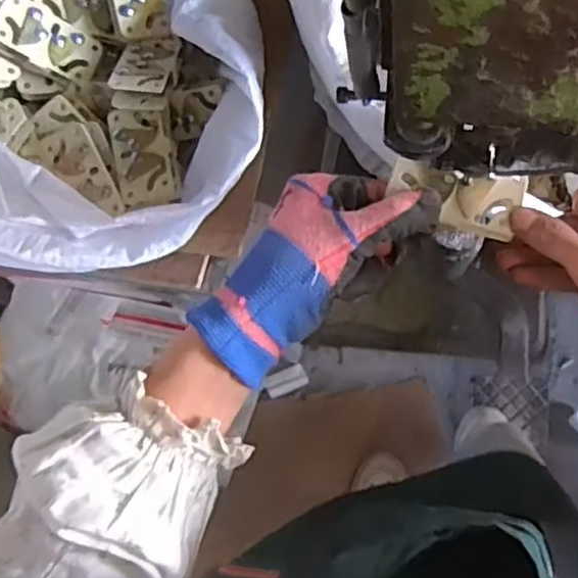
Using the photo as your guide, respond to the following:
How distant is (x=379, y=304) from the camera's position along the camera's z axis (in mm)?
1338

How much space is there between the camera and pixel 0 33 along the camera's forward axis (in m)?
0.525

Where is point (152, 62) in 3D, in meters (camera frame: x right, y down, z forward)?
(-0.108, -0.182, 0.547)

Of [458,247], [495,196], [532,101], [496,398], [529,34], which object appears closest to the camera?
[529,34]

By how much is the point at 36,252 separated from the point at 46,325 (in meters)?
0.880

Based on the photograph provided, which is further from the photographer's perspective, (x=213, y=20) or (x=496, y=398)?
(x=496, y=398)

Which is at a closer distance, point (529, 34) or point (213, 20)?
point (529, 34)

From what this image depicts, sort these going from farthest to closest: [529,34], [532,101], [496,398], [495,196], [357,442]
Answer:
[357,442] > [496,398] > [495,196] > [532,101] > [529,34]

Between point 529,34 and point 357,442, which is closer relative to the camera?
point 529,34

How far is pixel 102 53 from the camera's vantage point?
1.918ft

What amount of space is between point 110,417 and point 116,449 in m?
0.016

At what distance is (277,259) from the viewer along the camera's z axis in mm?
364

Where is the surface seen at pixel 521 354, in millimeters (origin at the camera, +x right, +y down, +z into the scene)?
(421, 118, 1228)

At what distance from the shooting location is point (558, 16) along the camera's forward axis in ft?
0.463

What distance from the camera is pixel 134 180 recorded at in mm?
550

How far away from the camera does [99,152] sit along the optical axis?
21.77 inches

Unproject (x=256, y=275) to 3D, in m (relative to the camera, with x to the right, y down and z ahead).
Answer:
(-0.015, -0.009, 0.367)

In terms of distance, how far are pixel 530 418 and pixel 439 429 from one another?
7.07 inches

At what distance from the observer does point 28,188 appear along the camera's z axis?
0.518 m

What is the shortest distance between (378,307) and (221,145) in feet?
2.804

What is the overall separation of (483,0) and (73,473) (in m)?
0.297

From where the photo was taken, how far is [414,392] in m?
1.372

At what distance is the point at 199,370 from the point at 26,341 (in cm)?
112.4
